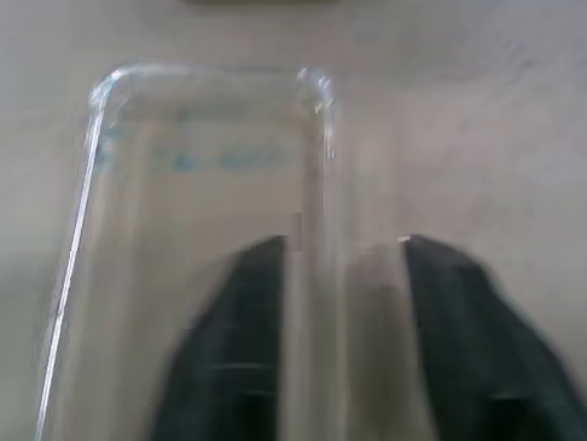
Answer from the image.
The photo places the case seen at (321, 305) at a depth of 4.1 inches.
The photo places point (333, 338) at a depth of 4.0 inches.
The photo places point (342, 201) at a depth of 4.5 inches.
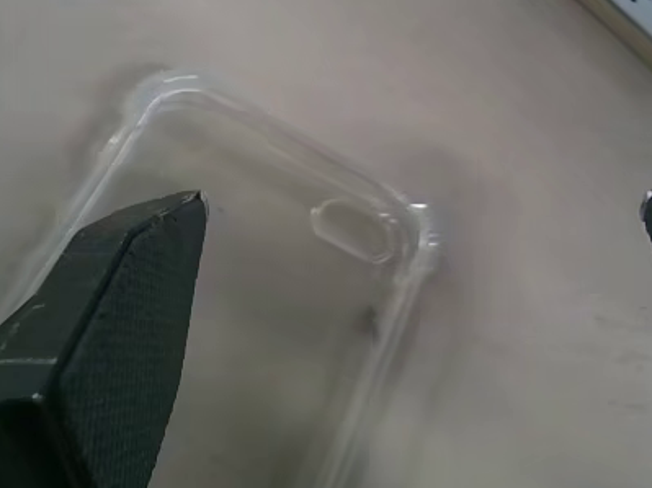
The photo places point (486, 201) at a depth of 5.4 inches.
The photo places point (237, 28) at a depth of 5.1 inches.
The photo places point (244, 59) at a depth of 5.0 inches.
